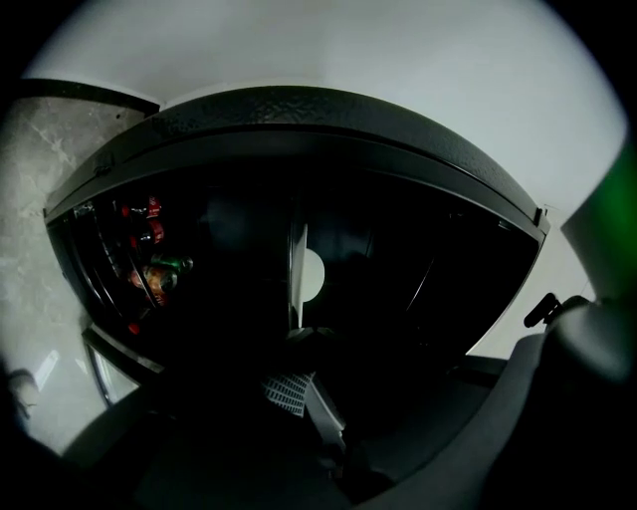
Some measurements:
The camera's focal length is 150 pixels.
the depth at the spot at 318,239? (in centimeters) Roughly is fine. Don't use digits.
Thirty-eight centimetres
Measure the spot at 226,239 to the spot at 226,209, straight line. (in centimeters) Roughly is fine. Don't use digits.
Eight centimetres
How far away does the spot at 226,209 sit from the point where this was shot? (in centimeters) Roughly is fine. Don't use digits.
Thirty-three centimetres
